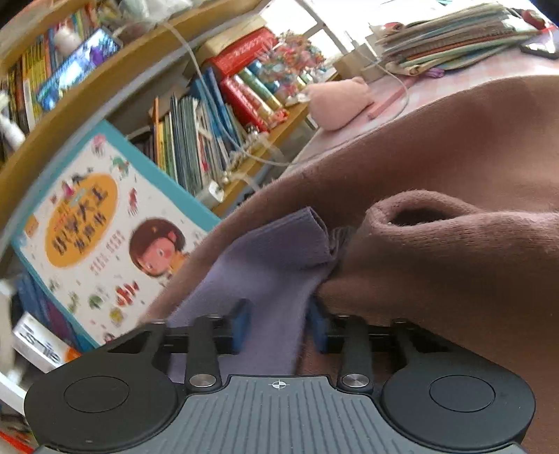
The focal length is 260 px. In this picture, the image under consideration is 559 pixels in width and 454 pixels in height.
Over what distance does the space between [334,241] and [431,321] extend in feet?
0.22

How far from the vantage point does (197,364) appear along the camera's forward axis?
2.54 inches

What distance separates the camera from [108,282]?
10.91 inches

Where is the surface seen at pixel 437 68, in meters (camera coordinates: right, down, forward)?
(0.231, -0.252, 0.268)

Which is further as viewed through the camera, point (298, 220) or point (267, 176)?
point (267, 176)

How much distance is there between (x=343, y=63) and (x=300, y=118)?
189mm

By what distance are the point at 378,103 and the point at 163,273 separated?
37.1cm

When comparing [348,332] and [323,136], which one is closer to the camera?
[348,332]

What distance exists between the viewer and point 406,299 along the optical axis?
0.10 meters

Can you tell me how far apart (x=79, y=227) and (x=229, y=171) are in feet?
0.84

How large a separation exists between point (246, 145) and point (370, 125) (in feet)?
0.71

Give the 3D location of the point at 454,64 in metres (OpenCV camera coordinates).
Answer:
(0.249, -0.253, 0.247)

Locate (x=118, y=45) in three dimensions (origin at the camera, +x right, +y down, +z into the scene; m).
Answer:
(-0.244, -0.296, 0.251)

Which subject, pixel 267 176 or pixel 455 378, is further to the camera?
pixel 267 176

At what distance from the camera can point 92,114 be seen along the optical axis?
1.062 ft

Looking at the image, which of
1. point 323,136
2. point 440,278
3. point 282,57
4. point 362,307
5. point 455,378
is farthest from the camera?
point 282,57

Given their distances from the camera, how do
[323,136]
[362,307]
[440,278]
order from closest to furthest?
[440,278] < [362,307] < [323,136]

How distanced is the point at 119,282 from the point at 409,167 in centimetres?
32.8

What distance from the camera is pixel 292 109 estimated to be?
48.9 centimetres

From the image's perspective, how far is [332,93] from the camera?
1.085 feet

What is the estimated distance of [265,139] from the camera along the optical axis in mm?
427

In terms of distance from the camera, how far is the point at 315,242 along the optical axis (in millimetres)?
138

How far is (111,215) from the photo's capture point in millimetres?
287
